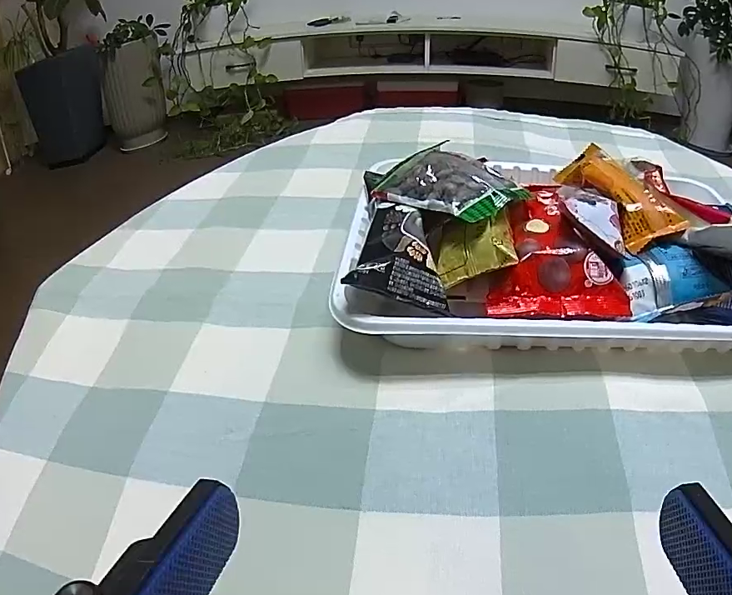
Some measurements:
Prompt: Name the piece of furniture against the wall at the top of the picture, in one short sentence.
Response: It is a long, low white cabinet with drawers and open shelves.

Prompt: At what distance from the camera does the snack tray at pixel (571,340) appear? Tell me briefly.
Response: I'd estimate 234 mm.

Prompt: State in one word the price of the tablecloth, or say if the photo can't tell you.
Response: Unknown

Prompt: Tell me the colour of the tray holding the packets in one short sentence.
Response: The tray is white.

